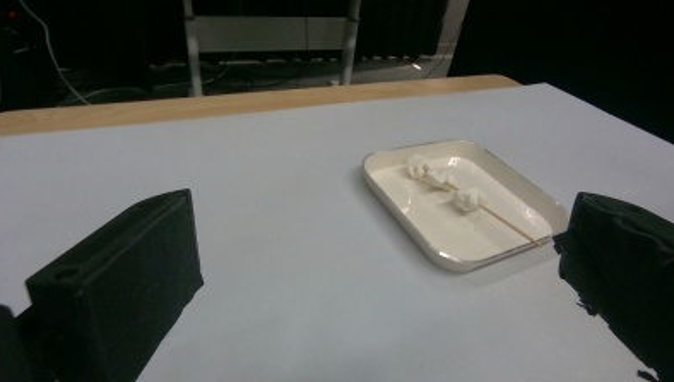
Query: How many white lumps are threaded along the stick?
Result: There are three white lumps on the stick.
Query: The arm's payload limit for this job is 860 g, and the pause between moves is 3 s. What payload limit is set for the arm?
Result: The arm's payload limit is 860 g.
Query: I need to know which is nearer the camera, the spot at (x=35, y=14) or the spot at (x=194, y=155). Format: JSON
Result: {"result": "spot at (x=194, y=155)"}
Query: Hey, which is nearer the camera, the spot at (x=173, y=235) or the spot at (x=11, y=144)? Format: JSON
Result: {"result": "spot at (x=173, y=235)"}
Query: What's the z-distance of the thin wooden skewer near (x=510, y=225) from the camera, in centimetres? Format: JSON
Result: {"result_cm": 32.3}
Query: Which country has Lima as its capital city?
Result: Lima is the capital of Peru.
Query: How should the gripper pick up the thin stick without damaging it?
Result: Grip it gently by its bare end so the stick doesn't snap and the soft-looking pieces aren't crushed.
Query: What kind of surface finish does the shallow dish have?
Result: Smooth and glossy
